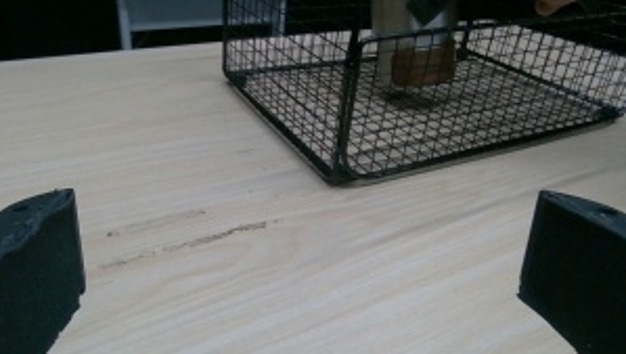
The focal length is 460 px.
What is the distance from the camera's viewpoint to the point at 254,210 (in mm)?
276

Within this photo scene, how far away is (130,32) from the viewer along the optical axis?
1971mm

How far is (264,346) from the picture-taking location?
196 millimetres

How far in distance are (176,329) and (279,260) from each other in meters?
0.066

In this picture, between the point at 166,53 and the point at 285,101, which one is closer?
the point at 285,101

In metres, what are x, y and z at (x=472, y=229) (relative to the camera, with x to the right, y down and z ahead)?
(0.094, 0.031, 0.284)

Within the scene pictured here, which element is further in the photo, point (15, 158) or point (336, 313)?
point (15, 158)

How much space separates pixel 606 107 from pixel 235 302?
1.351 feet

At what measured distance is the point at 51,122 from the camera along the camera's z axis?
0.345 metres

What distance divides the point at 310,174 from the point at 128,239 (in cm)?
13.0

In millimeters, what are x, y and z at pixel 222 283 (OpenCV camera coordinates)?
(-45, 53, 223)

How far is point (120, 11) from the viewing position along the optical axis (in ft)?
6.276

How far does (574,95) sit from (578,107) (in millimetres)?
23

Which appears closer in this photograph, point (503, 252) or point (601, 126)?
point (503, 252)

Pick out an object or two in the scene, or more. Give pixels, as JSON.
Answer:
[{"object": "cup", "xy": [403, 38]}]

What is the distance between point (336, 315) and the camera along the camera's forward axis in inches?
8.49

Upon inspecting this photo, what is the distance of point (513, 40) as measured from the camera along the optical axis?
0.656 m

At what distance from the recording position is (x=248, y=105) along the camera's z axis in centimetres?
40.2
